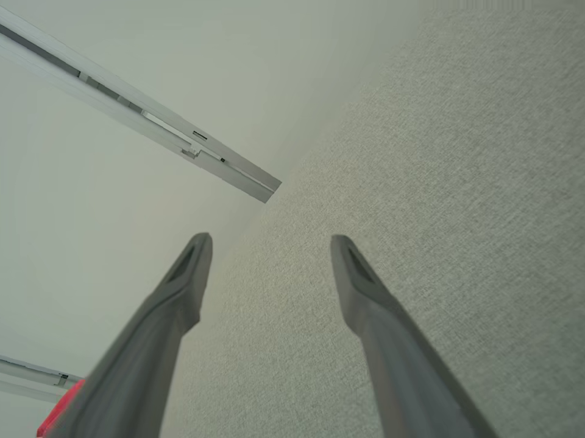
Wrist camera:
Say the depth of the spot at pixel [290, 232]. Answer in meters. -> 0.344 metres.
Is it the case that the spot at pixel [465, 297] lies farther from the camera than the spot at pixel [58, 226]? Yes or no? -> No.
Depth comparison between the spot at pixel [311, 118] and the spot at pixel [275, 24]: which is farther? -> The spot at pixel [311, 118].
